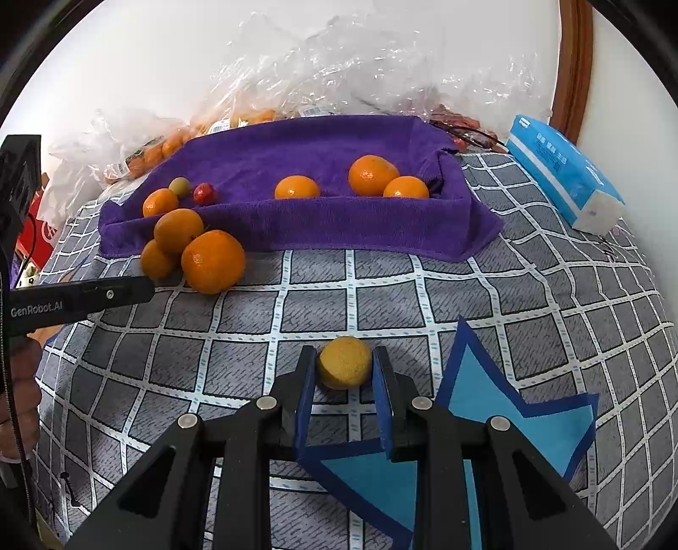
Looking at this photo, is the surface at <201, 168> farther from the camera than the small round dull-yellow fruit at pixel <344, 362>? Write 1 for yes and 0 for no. 1
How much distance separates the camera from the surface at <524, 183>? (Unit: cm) 21.5
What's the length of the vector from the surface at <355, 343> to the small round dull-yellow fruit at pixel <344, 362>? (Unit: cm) 1.1
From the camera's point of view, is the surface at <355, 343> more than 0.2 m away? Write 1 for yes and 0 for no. 0
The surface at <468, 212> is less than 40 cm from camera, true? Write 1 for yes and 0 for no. 1
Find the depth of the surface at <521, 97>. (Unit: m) 0.258
